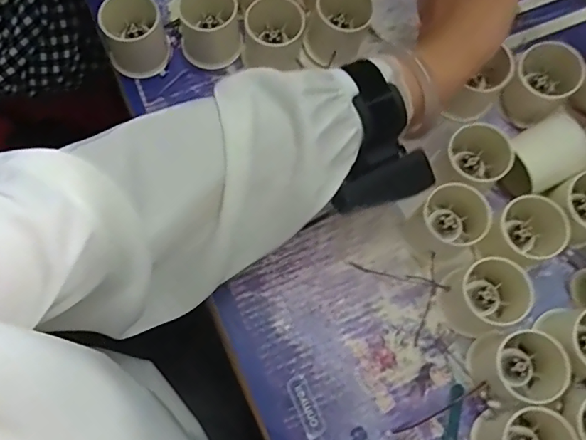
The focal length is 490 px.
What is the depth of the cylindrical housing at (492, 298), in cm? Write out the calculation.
Edges: (438, 298), (534, 297)
Real size ~ 7.5 cm
Size in pixels = sqrt((534 - 438)**2 + (298 - 297)**2) = 96 px
Depth = focal length * real size / size in pixels = 490 * 7.5 / 96 = 38.3 cm
